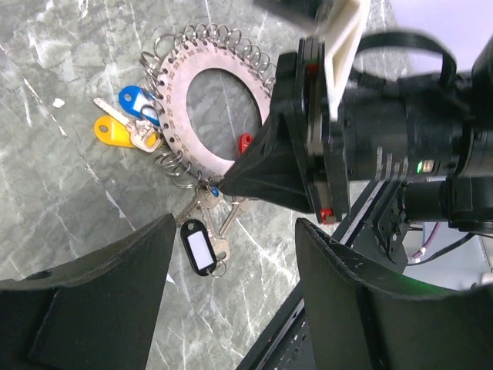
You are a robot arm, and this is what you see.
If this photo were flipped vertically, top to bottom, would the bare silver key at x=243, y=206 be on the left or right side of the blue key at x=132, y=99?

right

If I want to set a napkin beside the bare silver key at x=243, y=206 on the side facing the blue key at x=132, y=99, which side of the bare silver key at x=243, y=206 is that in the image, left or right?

left

